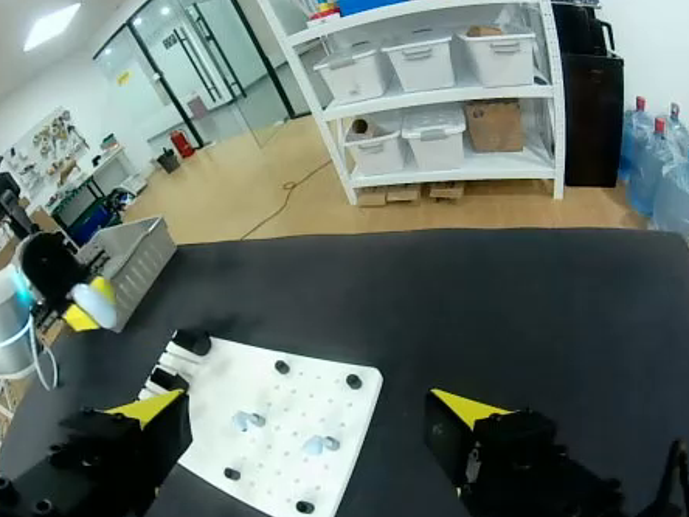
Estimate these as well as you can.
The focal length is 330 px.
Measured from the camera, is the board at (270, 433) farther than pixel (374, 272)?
no
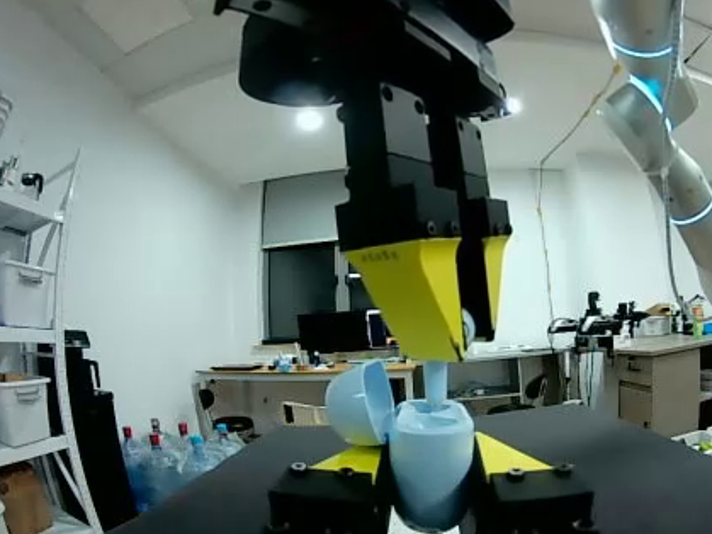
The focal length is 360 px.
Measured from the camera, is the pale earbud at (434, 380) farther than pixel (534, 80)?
no
